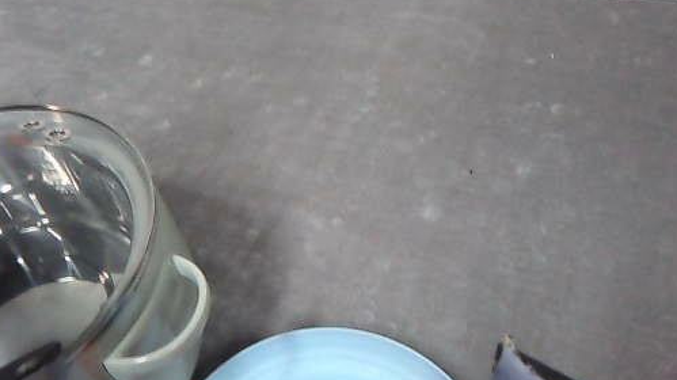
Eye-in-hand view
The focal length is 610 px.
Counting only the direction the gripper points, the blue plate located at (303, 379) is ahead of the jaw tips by 9.2 in.
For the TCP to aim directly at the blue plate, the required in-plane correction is 0.6 in to the right and 6.4 in down.
